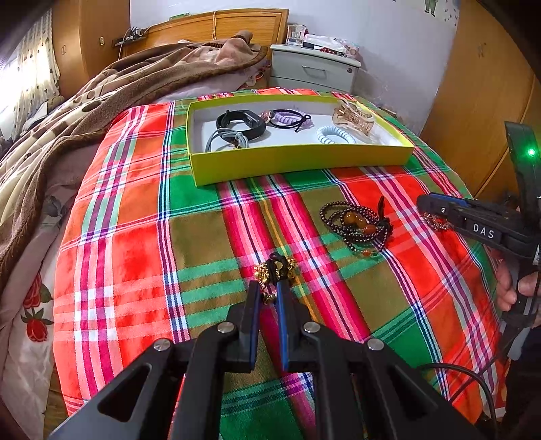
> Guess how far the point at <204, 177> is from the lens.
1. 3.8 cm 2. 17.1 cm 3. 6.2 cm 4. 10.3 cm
2. 17.1 cm
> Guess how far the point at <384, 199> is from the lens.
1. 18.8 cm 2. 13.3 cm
1. 18.8 cm
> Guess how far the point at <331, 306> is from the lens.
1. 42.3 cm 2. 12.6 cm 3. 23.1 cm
2. 12.6 cm
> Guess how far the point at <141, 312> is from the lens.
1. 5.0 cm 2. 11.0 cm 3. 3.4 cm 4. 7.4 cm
2. 11.0 cm
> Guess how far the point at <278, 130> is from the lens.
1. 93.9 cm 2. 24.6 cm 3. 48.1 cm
2. 24.6 cm
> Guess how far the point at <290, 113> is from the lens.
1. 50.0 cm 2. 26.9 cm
2. 26.9 cm
